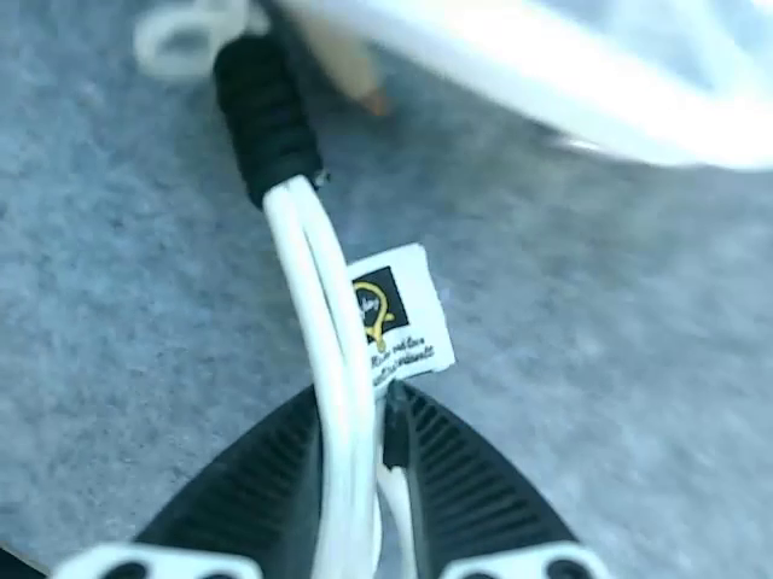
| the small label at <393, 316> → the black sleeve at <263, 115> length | 52 mm |
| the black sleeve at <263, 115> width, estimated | 16 mm |
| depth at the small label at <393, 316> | 129 mm |
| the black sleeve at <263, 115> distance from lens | 112 mm |
